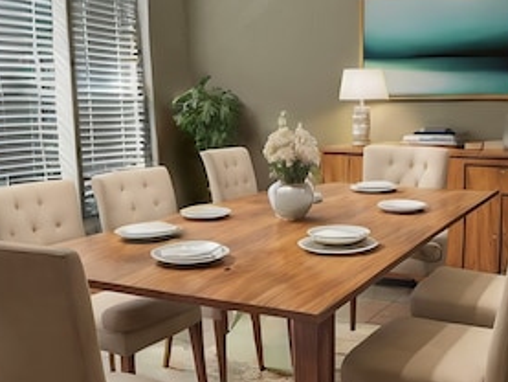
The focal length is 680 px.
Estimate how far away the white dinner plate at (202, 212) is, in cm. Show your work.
Edge pixels: (179, 212), (231, 212)
True size ≈ 20.3 cm
Size in pixels = 231 - 179 = 52 px
Depth = focal length × true size / size in pixels = 680 × 20.3 / 52 = 265.5 cm
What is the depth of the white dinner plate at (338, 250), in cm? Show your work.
Edge pixels: (298, 247), (378, 247)
True size ≈ 24.0 cm
Size in pixels = 378 - 298 = 80 px
Depth = focal length × true size / size in pixels = 680 × 24.0 / 80 = 204.0 cm
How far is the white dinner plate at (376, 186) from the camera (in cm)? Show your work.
Edge pixels: (350, 187), (397, 187)
True size ≈ 22.5 cm
Size in pixels = 397 - 350 = 47 px
Depth = focal length × true size / size in pixels = 680 × 22.5 / 47 = 325.5 cm
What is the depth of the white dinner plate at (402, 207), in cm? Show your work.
Edge pixels: (377, 206), (427, 206)
True size ≈ 19.8 cm
Size in pixels = 427 - 377 = 50 px
Depth = focal length × true size / size in pixels = 680 × 19.8 / 50 = 269.3 cm
